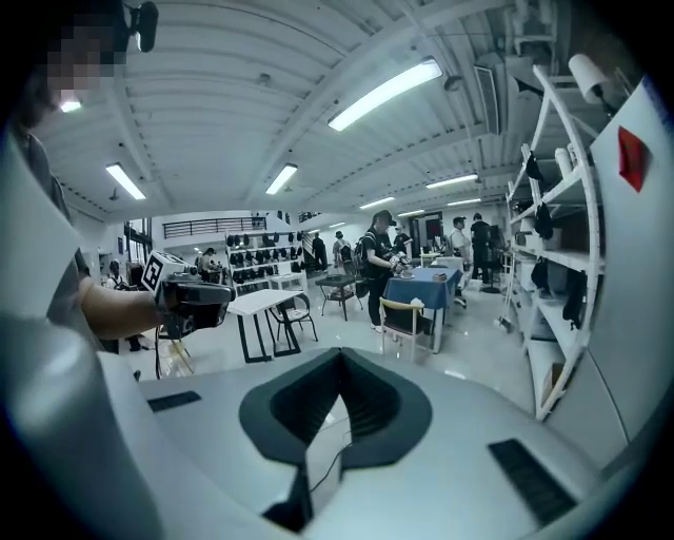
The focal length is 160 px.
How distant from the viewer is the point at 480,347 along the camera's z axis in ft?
4.221

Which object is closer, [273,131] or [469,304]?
[273,131]

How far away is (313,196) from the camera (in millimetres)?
4226

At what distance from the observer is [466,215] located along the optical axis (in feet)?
13.832

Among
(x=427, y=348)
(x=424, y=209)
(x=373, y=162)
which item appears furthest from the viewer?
(x=424, y=209)

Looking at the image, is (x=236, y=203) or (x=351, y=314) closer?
(x=351, y=314)

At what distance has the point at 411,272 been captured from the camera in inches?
63.52

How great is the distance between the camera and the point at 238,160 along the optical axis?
2.096 metres

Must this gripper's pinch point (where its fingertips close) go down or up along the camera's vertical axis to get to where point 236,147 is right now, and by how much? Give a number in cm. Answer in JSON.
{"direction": "up", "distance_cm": 190.0}

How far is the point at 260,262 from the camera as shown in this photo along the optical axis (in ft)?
12.271

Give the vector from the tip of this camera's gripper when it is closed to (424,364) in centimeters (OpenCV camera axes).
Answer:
(81.3, 84.2, 119.7)

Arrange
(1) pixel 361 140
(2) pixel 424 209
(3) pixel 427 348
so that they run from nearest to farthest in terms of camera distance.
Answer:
(3) pixel 427 348
(1) pixel 361 140
(2) pixel 424 209

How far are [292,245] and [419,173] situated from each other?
382.3cm

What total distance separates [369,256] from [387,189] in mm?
3421

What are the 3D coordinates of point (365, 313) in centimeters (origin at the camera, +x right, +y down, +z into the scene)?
(43.2, 73.8, 270.0)

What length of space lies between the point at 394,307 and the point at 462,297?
216.0 centimetres

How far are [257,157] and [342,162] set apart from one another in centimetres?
158.9

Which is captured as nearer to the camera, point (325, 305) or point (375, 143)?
point (375, 143)

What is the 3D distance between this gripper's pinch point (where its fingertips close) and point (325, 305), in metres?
3.347

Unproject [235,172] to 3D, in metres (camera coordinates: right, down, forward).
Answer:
(-2.000, -1.872, 2.402)

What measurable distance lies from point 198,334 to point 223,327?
502 millimetres

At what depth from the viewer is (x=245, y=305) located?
1.308m

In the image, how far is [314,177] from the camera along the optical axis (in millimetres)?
3294

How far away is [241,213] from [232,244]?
1.467m

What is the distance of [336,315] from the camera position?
9.028 ft

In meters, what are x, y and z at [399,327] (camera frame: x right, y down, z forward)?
(0.515, 0.494, 1.314)

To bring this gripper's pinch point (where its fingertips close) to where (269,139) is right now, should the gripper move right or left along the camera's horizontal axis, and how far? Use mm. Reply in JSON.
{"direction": "left", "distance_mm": 1035}
